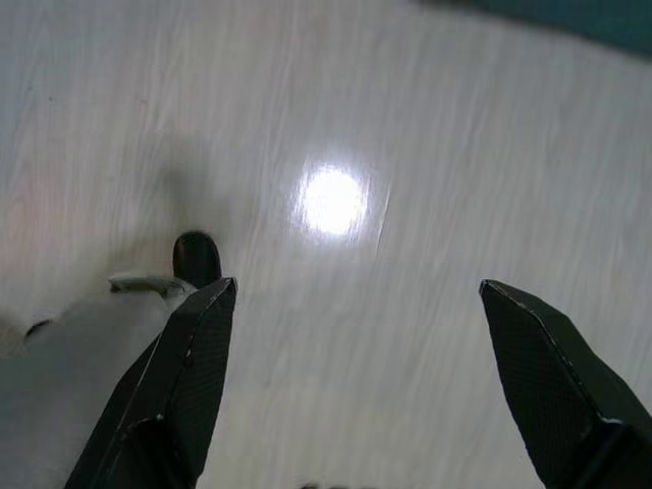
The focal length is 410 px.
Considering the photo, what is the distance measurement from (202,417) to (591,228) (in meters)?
0.795

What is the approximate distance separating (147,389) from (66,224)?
0.618 metres

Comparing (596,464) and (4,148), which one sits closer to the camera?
(596,464)

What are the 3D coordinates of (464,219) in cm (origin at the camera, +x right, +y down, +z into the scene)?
(22.7, -2.4, 67.3)

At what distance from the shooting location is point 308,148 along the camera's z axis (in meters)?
0.622

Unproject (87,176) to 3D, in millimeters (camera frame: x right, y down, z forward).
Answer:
(-341, -81, 579)

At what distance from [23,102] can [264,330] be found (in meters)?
0.467

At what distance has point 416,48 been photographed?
619mm

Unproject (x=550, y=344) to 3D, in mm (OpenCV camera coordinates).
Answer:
(43, 21, 78)

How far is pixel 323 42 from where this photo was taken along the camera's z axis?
0.596m

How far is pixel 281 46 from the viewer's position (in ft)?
1.930

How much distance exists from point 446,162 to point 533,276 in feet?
0.808

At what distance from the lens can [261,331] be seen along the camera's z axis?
2.099 ft

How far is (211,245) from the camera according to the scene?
61.7 centimetres

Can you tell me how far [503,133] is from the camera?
0.663 meters

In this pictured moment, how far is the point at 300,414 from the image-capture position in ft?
2.177

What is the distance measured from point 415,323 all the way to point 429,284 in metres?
0.069

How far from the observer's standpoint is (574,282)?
0.716 meters

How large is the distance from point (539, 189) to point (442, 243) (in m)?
0.186

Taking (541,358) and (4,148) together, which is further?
(4,148)

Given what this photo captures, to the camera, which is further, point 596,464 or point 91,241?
point 91,241
